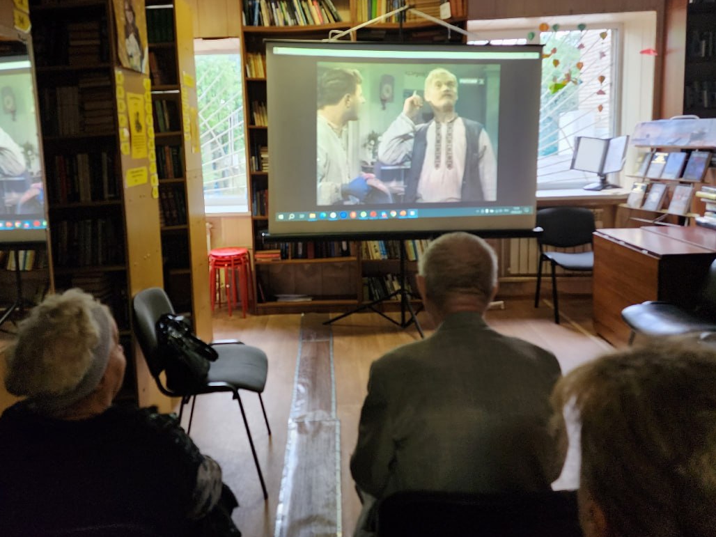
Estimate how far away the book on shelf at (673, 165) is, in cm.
365.8
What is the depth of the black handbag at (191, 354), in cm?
195.4
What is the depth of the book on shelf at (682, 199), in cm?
358.8
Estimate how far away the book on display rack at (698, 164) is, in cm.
348.6
